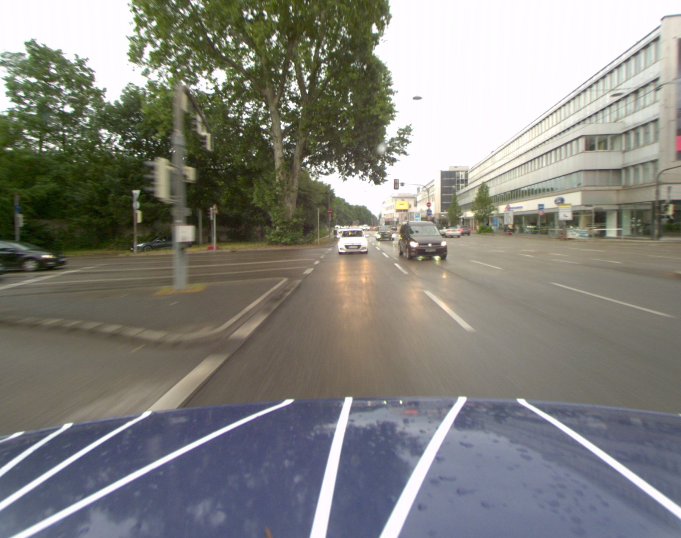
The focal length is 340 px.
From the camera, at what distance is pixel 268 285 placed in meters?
9.57

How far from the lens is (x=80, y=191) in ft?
94.7

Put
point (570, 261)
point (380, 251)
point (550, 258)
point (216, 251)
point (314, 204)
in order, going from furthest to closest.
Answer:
point (314, 204) > point (216, 251) > point (380, 251) > point (550, 258) > point (570, 261)

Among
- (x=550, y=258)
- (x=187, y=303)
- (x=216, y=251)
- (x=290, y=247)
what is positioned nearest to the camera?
(x=187, y=303)

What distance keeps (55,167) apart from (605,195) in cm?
5079

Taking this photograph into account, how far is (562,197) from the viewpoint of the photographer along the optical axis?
36.9m

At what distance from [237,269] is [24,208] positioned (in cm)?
2273

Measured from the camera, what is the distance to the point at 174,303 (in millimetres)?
7810

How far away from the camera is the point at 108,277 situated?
13802 millimetres

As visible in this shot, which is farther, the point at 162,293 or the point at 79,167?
the point at 79,167

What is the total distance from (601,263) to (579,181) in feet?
89.7

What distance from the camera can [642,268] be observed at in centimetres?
1126

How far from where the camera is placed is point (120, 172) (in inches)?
1093

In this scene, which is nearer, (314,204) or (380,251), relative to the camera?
(380,251)

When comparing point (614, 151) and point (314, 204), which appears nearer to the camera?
point (614, 151)

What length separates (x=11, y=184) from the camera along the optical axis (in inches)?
999

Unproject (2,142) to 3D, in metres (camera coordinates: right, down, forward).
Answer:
(-25.69, -9.64, 25.37)

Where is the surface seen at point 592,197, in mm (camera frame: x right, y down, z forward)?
(25468, -7175, 32620)

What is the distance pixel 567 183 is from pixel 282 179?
1250 inches

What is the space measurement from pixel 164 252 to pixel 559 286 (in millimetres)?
25673

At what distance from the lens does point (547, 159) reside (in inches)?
1599

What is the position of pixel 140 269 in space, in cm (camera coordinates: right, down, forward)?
(-924, -3, 1598)

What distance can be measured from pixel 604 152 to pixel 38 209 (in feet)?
176
